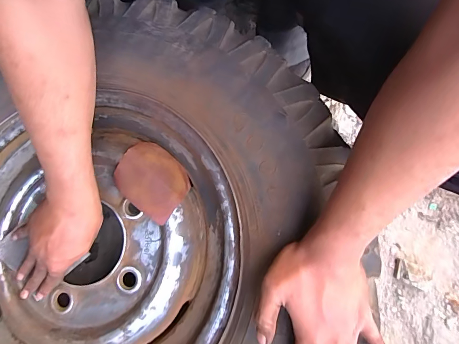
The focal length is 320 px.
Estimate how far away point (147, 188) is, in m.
0.452
